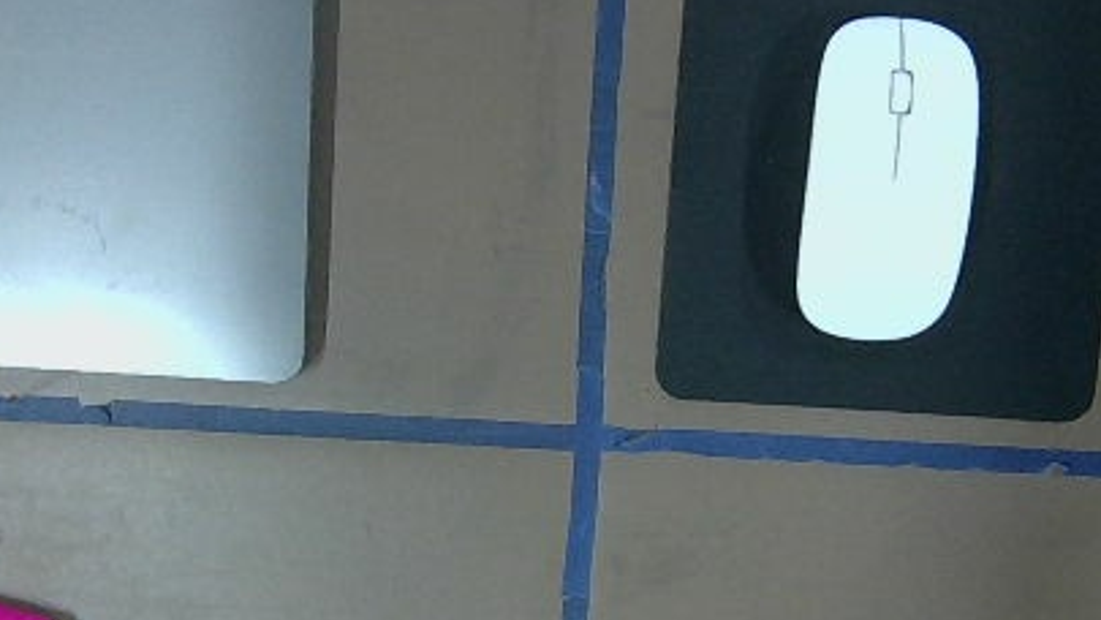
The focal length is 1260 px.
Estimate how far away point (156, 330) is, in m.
0.46
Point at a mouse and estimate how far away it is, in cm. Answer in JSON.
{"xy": [887, 194], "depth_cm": 44.0}
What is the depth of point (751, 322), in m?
0.47
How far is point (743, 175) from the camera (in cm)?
46.1
